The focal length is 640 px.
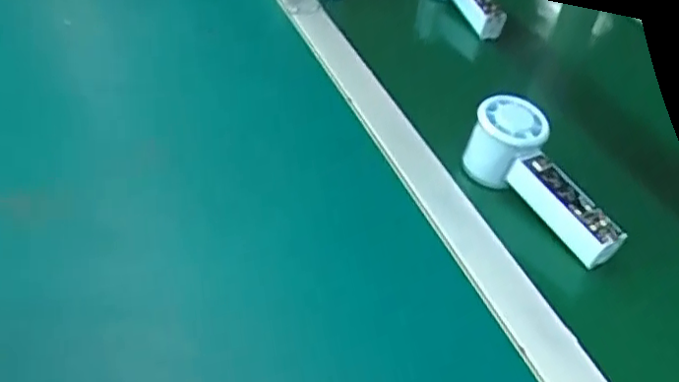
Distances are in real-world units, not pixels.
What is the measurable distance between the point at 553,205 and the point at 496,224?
0.176 feet

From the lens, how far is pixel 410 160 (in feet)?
1.764

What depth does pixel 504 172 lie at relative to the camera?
511 mm

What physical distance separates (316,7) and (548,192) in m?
0.347

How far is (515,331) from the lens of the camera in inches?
16.72

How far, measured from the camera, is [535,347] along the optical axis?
1.378 ft

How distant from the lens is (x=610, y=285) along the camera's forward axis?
492mm

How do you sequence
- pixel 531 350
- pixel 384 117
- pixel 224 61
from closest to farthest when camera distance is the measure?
pixel 224 61 < pixel 531 350 < pixel 384 117

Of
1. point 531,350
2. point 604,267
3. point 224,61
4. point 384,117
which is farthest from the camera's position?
point 384,117

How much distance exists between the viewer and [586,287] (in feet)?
1.590

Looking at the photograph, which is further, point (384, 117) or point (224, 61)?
point (384, 117)

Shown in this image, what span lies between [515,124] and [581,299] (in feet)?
0.468

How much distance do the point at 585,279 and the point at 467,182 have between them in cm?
11.8

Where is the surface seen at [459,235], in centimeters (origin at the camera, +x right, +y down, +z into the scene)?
(8.9, 3.3, 47.4)

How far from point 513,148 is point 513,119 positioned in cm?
2.3

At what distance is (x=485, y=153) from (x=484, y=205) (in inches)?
1.89

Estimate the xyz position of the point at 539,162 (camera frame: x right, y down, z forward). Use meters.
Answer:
(0.156, -0.022, 0.496)

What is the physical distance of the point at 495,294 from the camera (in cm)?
44.4

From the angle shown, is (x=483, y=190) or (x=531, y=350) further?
(x=483, y=190)

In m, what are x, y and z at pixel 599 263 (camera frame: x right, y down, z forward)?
(0.194, 0.054, 0.476)

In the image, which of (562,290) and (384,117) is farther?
(384,117)

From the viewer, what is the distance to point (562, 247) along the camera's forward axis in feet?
1.608

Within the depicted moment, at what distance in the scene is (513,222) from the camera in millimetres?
518
